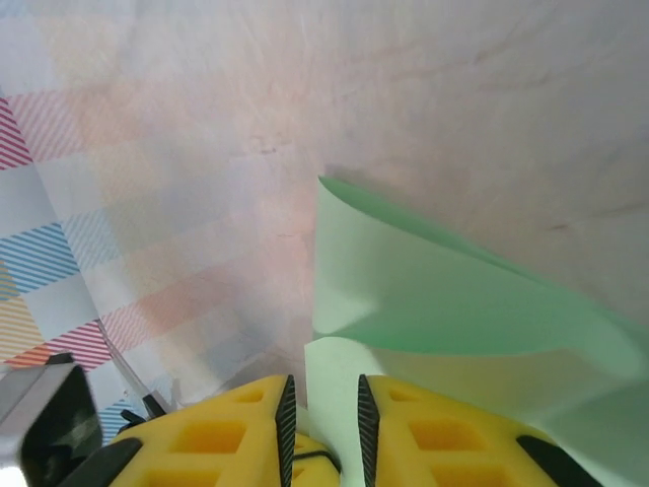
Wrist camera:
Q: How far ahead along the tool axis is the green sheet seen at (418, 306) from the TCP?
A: About 13 millimeters.
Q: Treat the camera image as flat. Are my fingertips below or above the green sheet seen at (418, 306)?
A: Below.
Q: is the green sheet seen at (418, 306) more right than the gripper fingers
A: Yes.
